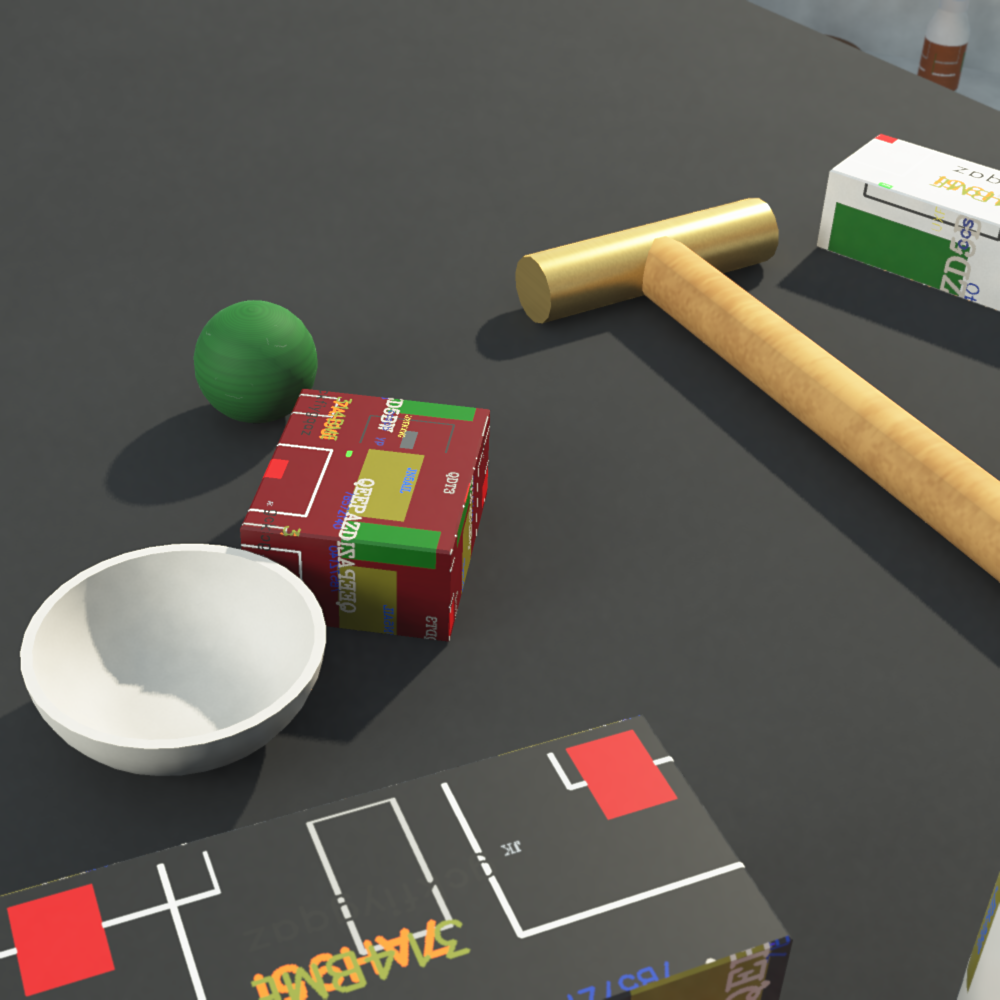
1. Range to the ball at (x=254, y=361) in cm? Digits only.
53.8
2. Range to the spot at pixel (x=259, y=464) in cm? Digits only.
54.8
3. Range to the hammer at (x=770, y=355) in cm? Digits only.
57.6
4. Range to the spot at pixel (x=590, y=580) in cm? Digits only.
50.6
